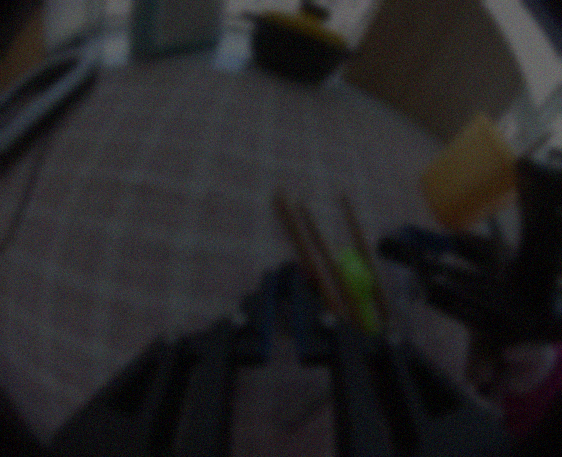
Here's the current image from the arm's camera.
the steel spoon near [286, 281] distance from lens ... 4.6in
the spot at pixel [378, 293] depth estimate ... 5.9in
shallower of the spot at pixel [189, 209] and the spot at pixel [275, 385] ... the spot at pixel [275, 385]
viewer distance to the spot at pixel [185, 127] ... 6.3in
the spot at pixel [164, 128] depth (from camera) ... 6.0in
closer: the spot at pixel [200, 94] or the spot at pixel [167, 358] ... the spot at pixel [167, 358]
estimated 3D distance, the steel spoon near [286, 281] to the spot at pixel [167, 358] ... 3.0in
